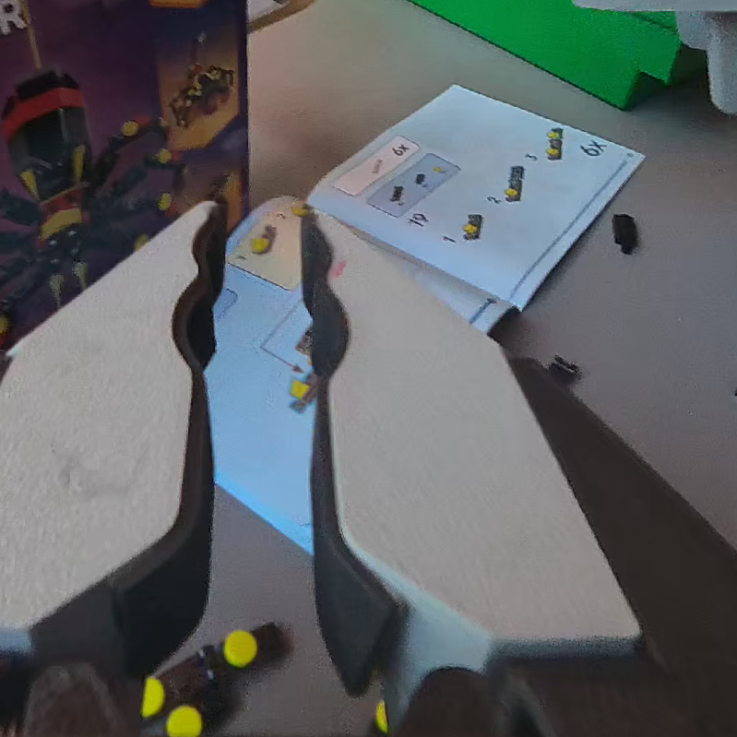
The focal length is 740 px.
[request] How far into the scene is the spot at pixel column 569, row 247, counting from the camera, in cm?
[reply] Approximately 31.4 centimeters.
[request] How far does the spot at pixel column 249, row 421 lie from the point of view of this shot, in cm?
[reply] Approximately 23.9 centimeters.
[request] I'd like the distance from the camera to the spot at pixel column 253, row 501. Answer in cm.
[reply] Approximately 22.5 centimeters.
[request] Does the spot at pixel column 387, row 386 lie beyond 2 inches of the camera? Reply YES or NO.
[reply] YES.
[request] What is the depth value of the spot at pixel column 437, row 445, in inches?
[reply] Approximately 3.4 inches.
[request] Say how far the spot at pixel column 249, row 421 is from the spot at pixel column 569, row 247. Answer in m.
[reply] Approximately 0.156 meters.
